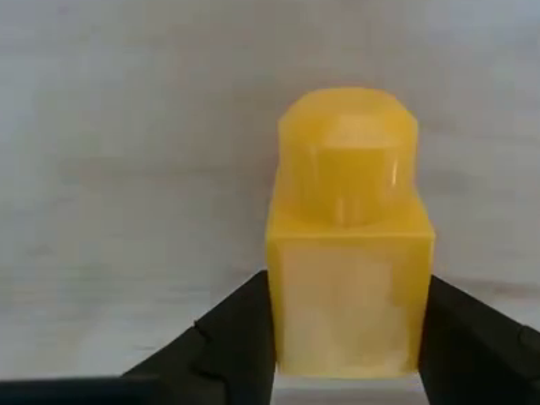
**How long is the yellow brick, measured along its longest visible side? Round it. Don't use digits.**
Six centimetres.

**How wide does the yellow brick measure? Round it. Don't use digits.**
Three centimetres.

